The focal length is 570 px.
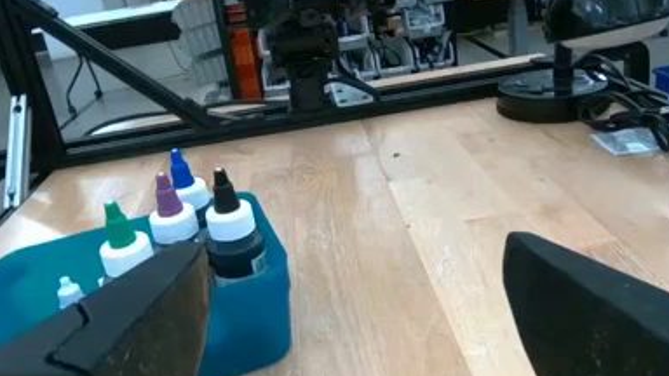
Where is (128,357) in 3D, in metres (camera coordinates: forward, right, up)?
(0.066, -0.024, -0.020)

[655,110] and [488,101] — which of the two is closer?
[655,110]

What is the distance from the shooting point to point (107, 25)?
391.3 centimetres

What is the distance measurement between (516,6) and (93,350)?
269.0 cm

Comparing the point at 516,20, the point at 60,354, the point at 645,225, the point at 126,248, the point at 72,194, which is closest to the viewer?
the point at 60,354

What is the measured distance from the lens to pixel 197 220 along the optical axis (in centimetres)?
34.9

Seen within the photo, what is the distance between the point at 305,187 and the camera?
589mm

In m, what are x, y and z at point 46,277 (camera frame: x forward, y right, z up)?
(0.381, -0.199, -0.062)

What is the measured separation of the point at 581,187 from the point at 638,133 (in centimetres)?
12.2

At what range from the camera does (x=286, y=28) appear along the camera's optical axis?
69.1 centimetres

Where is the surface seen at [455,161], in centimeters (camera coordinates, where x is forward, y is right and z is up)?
(59.5, 12.5, 2.9)

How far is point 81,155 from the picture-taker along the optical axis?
0.768 metres

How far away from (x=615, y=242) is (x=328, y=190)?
26.1 cm

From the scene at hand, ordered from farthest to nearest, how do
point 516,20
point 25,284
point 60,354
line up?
point 516,20
point 25,284
point 60,354

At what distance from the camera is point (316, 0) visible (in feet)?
1.872

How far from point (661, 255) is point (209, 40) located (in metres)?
2.668

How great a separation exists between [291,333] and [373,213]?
0.552ft

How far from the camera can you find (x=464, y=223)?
479mm

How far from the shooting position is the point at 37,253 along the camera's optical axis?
37.8cm

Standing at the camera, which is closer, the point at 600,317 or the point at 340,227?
the point at 600,317

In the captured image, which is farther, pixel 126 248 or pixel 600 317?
pixel 126 248

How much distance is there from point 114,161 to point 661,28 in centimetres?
65.5

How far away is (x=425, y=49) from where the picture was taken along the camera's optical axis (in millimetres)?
2376
